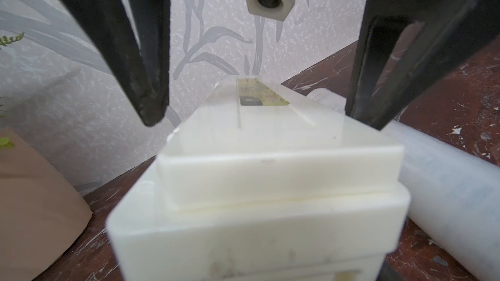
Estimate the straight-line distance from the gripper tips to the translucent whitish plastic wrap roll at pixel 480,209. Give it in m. I estimate 0.121 m.
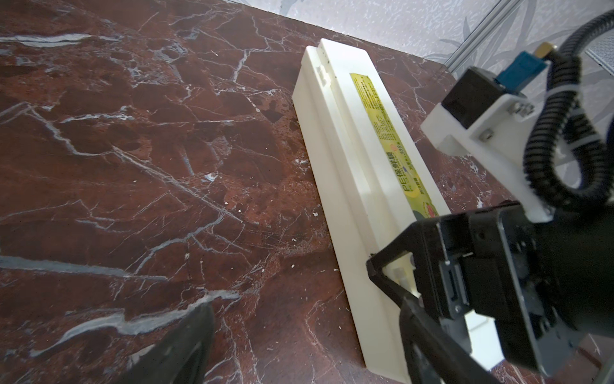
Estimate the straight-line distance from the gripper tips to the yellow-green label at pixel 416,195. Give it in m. I estimate 0.155 m.
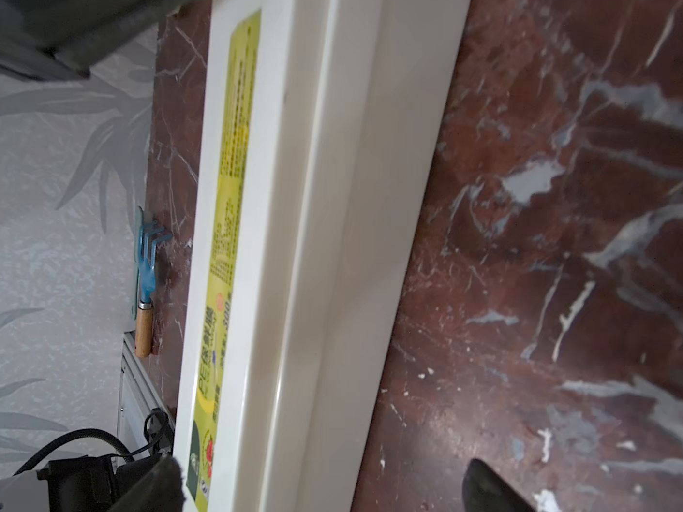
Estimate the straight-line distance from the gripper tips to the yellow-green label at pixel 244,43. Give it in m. I estimate 0.151 m.
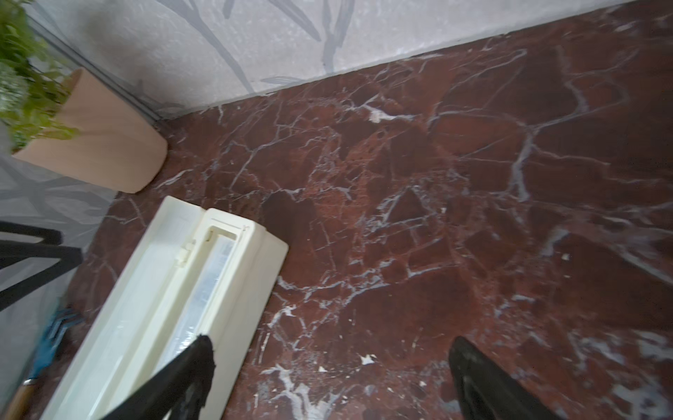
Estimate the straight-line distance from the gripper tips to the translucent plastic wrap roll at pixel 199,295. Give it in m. I estimate 0.254 m.
